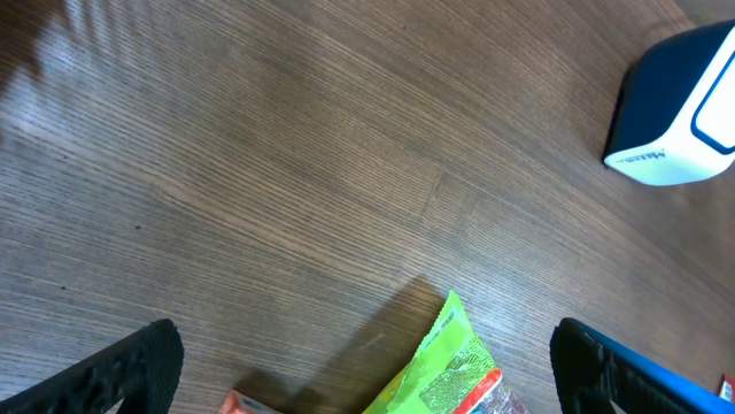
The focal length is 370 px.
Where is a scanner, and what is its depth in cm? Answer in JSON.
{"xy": [678, 115], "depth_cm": 28.5}
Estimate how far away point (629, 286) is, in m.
0.37
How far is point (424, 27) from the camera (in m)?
0.27
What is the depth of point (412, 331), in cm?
27.4
